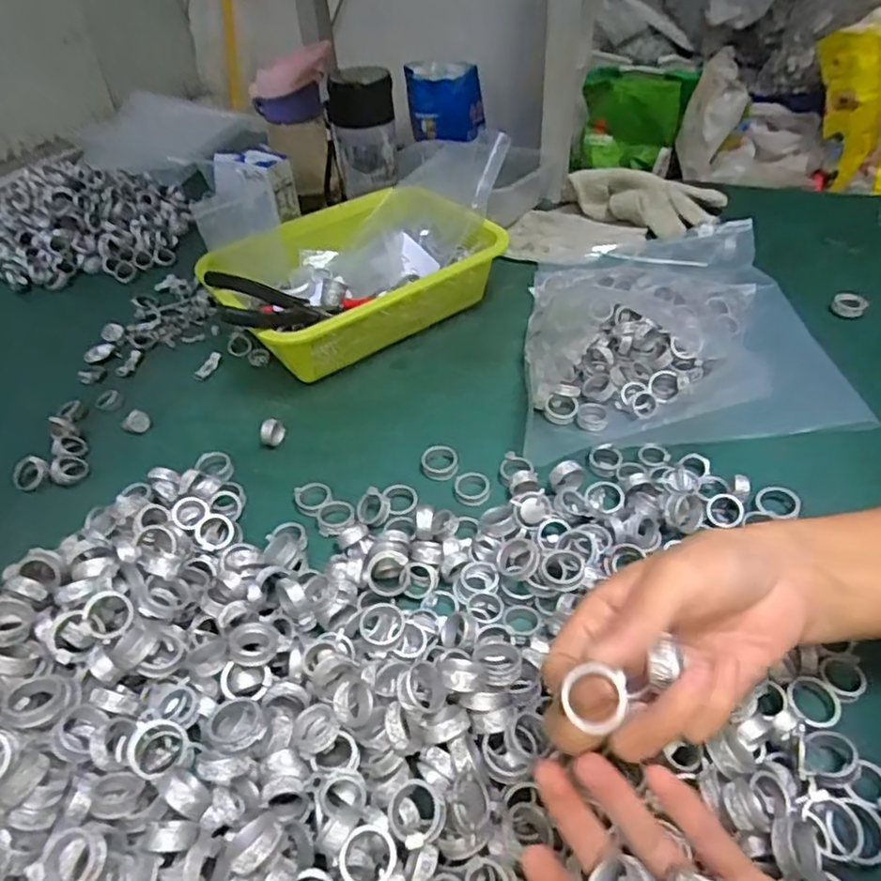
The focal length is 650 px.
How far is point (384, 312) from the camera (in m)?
0.621
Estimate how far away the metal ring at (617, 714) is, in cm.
22.8
